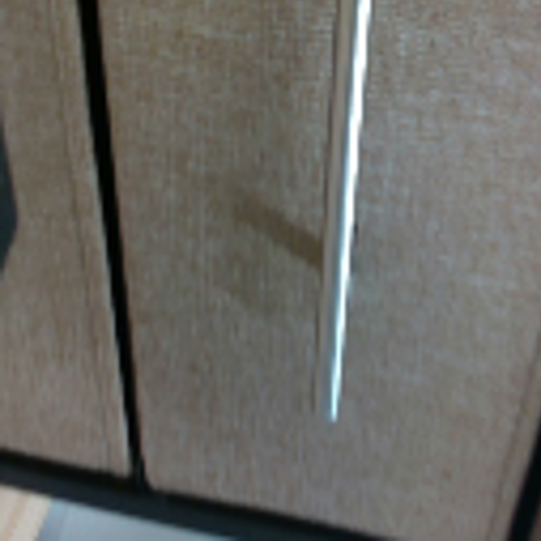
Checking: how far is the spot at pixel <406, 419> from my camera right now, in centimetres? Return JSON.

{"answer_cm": 26.3}

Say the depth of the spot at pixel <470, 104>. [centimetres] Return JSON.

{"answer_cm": 20.1}

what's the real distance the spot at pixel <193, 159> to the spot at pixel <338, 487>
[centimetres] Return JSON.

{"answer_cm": 15.6}

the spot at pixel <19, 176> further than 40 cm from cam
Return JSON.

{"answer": false}

